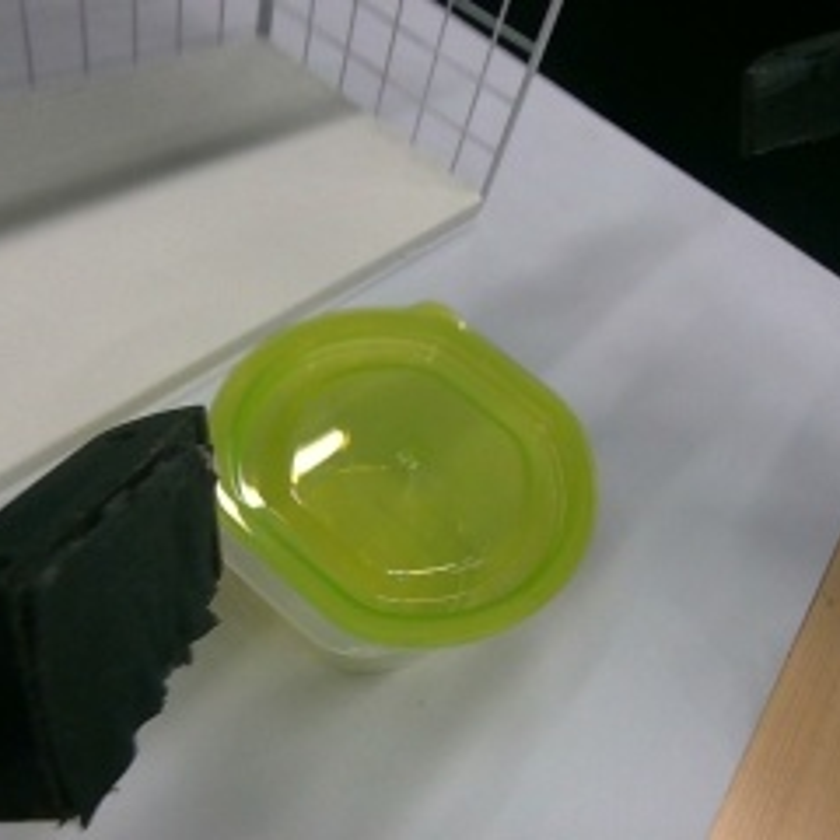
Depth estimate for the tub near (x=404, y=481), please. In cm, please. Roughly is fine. About 21 centimetres from the camera.
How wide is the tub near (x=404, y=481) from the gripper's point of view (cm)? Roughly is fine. Around 10 centimetres, I'd say.
